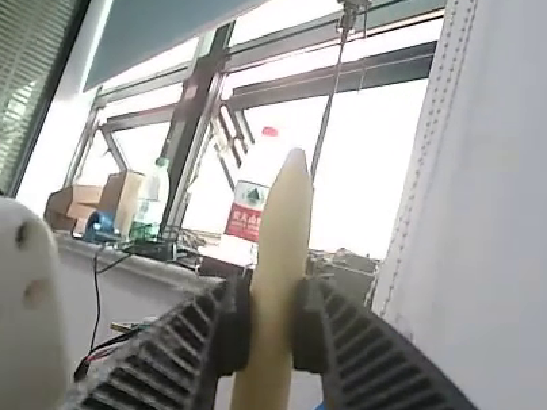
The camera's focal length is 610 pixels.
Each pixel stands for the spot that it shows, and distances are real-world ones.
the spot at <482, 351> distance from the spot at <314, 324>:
18.6 in
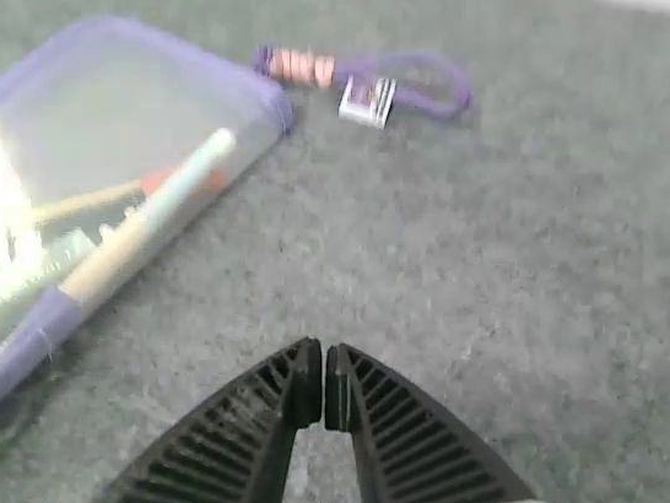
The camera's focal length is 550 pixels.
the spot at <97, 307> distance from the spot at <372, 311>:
4.8 in
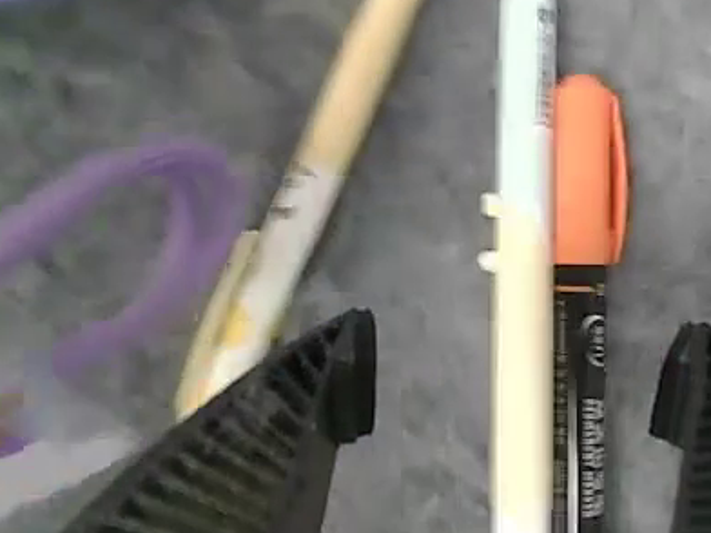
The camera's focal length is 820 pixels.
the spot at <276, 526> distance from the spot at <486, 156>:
4.6 in
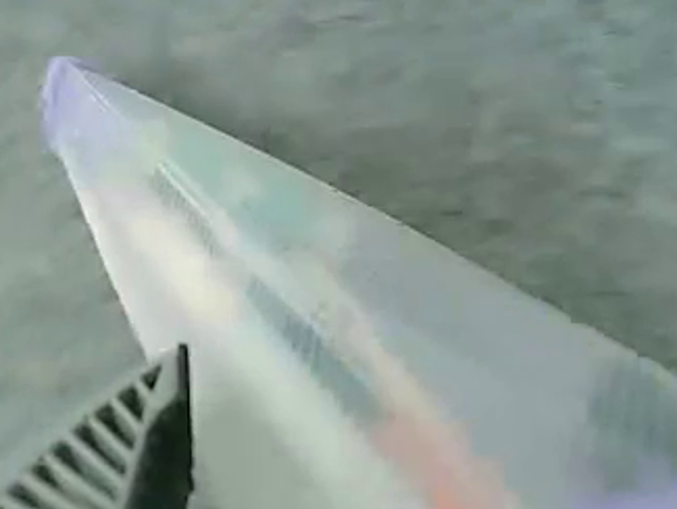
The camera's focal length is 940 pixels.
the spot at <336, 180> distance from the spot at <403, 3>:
2.8 in
